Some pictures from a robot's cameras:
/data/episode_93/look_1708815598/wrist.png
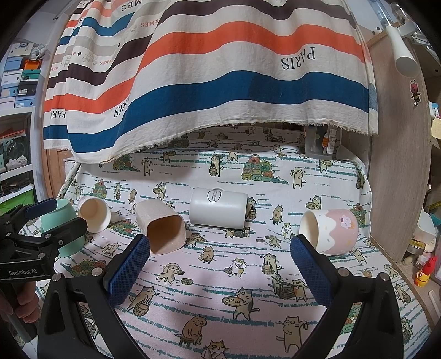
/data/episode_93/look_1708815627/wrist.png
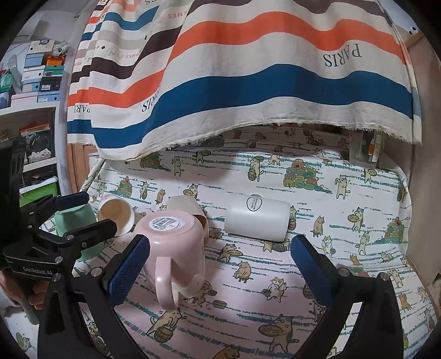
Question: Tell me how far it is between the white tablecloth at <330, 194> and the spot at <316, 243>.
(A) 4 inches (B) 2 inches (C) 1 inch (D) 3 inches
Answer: A

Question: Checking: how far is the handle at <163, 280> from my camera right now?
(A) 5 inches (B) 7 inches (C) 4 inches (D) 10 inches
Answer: A

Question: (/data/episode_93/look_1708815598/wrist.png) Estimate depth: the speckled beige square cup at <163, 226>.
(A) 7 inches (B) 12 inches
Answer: B

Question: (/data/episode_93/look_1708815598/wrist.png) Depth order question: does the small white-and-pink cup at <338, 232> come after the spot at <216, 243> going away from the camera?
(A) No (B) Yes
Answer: A

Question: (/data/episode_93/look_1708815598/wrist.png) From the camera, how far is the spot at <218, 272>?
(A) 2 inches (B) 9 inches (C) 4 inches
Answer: B

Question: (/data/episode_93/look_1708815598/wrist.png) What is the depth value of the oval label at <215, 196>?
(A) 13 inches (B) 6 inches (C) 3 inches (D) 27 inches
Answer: A

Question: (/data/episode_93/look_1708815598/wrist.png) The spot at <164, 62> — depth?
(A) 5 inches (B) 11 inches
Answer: B

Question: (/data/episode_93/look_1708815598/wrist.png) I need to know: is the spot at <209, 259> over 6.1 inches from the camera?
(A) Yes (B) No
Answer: A

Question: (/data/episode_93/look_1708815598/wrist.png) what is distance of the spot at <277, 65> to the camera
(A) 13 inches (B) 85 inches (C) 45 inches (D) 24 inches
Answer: A

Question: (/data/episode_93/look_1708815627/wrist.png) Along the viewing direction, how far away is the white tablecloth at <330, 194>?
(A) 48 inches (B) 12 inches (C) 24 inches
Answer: B

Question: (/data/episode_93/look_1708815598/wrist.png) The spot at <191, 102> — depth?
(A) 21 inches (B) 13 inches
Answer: B

